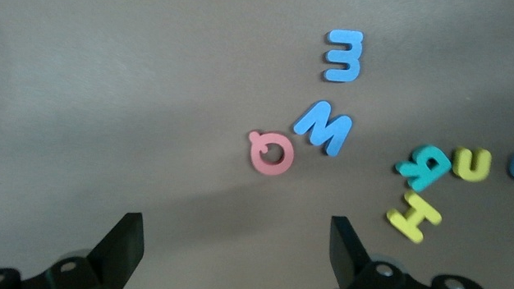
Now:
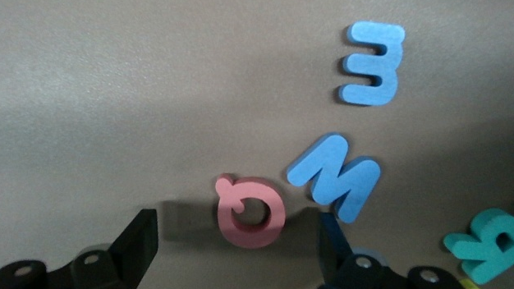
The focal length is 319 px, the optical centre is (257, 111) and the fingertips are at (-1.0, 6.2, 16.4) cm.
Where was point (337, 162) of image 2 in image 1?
[324, 118]
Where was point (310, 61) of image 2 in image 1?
[304, 55]
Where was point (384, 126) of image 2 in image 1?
[354, 94]
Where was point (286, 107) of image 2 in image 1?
[291, 85]
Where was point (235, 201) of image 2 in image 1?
[262, 145]
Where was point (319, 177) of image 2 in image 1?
[314, 128]
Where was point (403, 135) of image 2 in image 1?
[366, 99]
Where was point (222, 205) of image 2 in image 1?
[254, 148]
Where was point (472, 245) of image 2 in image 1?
[412, 167]
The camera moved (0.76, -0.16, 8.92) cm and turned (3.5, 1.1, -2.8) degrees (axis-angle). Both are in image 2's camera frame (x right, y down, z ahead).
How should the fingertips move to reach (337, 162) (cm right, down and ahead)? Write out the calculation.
Same point in image 1: (324, 118)
Lens distortion: small
Corrected for the turn = (324, 118) rotated by (-3.5, -1.1, 2.8) degrees = (317, 141)
Shift in y = 141 - 162 = -21 px
Pixels from centre = 141 - 111 = 30 px
Depth = (focal length · move down - pixels from centre · move ahead) / shift = (319 · (-0.16) - 30 · 8.92) / (-21) = (-51.04 - 267.6) / (-21) = -318.64 / (-21) = 15.2 cm
Right of the camera = (x - centre x) · depth / focal length = (337 - 257) · 15.2 / 319 = 3.8 cm
Down from the camera = (y - centre y) · depth / focal length = (162 - 111) · 15.2 / 319 = 2.4 cm
Offset = (right, down, depth) - fingertips = (3.8, 2.4, 15.2) - (-1.0, 6.2, 16.4) = (4.8, -3.8, -1.2) cm
Between the fingers? no
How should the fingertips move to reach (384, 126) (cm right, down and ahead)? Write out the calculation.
Same point in image 1: (354, 94)
Lens distortion: small
Corrected for the turn = (354, 94) rotated by (-3.5, -1.1, 2.8) degrees = (347, 118)
Shift in x = 347 - 384 = -37 px
Pixels from centre = 347 - 257 = 90 px
Depth = (focal length · move right - pixels from centre · move ahead) / shift = (319 · 0.76 - 90 · 8.92) / (-37) = (242.44 - 802.8) / (-37) = -560.36 / (-37) = 15.1 cm
Right of the camera = (x - centre x) · depth / focal length = (384 - 257) · 15.1 / 319 = 6.0 cm
Down from the camera = (y - centre y) · depth / focal length = (126 - 111) · 15.1 / 319 = 0.7 cm
Offset = (right, down, depth) - fingertips = (6.0, 0.7, 15.1) - (-1.0, 6.2, 16.4) = (7.0, -5.5, -1.3) cm
Between the fingers? no
